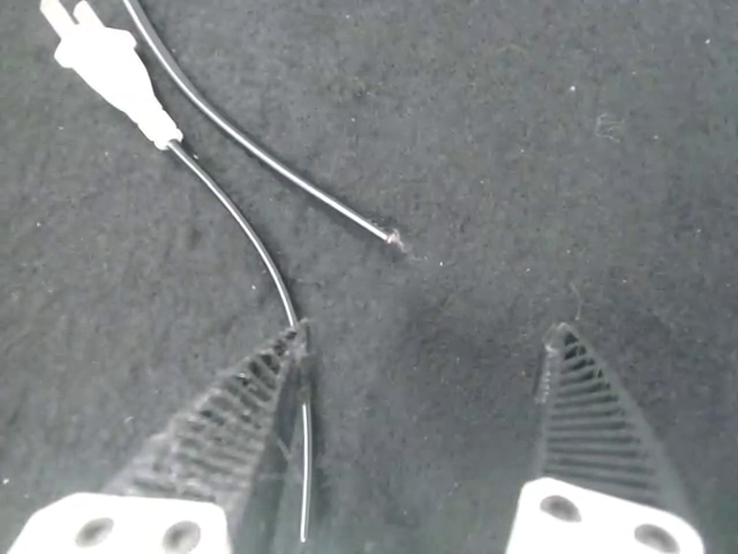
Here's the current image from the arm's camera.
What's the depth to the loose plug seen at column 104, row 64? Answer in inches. Around 6.4 in.
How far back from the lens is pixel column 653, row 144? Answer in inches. About 6.4 in from the camera.
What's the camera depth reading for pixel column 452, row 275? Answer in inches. Roughly 6.4 in.
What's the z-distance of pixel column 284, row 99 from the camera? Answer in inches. 6.7 in.
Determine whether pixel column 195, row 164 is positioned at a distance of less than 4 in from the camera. No.
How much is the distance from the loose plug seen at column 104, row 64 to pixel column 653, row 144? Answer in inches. It comes to 6.8 in.
